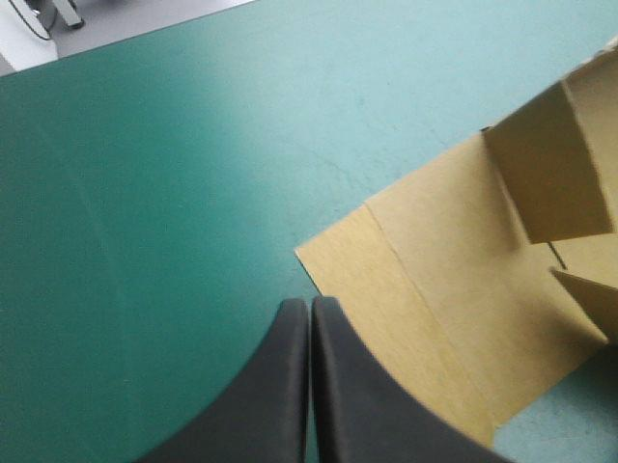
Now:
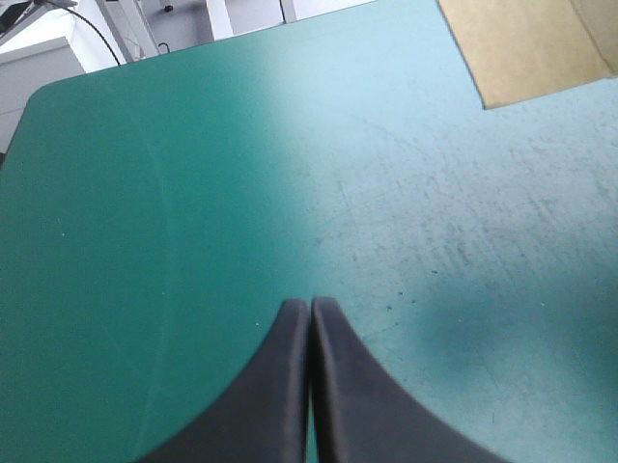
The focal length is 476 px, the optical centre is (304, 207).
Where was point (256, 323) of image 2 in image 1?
hidden
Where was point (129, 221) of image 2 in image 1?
[66, 290]
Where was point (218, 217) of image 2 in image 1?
[162, 279]
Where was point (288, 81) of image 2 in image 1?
[217, 92]
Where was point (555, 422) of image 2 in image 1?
out of view
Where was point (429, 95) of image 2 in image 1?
[368, 110]
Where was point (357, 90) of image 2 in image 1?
[294, 104]
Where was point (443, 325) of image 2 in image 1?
hidden
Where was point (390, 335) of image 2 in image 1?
hidden
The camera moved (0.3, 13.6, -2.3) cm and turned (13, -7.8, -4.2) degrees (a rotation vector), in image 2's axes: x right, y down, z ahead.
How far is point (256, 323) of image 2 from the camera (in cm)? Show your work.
In image 1: hidden, so can't triangulate
Depth by eye ≈ 34.6 cm
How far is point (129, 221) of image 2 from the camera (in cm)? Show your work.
In image 1: (66, 290)
Lens distortion: small
With the camera's turn undone = (66, 290) rotated by (-13, 7.8, 4.2) degrees = (121, 383)
Parallax in y = 383 - 221 = 162 px
Pixels from centre = 383 - 207 = 176 px
Depth = (focal length * move down - pixels from centre * move ahead) / parallax = (476 * 13.6 - 176 * (-2.3)) / 162 = (6473.6 - (-404.8)) / 162 = 6878.4 / 162 = 42.5 cm
